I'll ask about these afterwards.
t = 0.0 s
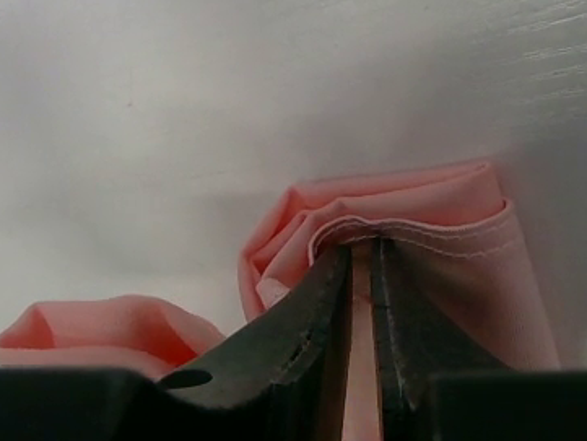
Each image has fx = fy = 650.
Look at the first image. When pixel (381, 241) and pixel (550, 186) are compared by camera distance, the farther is pixel (381, 241).
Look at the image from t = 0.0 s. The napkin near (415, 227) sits 0.13 meters from the camera.
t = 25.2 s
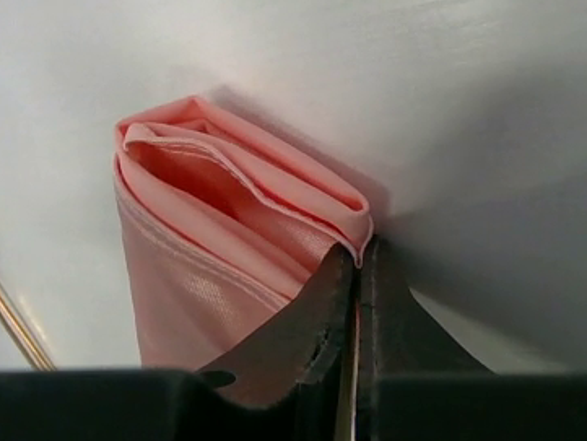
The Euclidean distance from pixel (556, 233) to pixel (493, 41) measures 0.04 meters.
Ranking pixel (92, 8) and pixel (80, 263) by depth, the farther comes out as pixel (80, 263).
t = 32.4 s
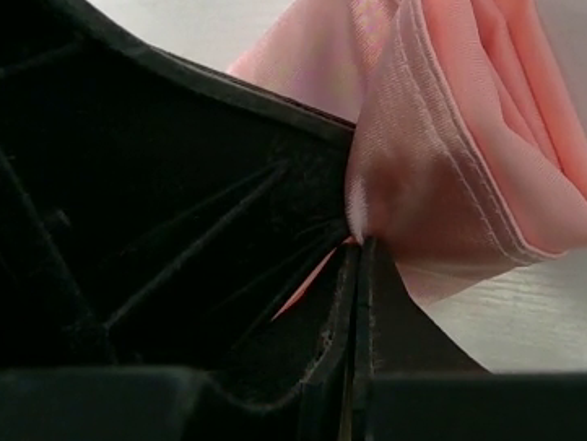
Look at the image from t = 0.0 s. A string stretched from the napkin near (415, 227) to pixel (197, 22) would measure 0.07 meters.
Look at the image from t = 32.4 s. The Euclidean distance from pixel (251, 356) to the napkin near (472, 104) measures 0.07 meters.
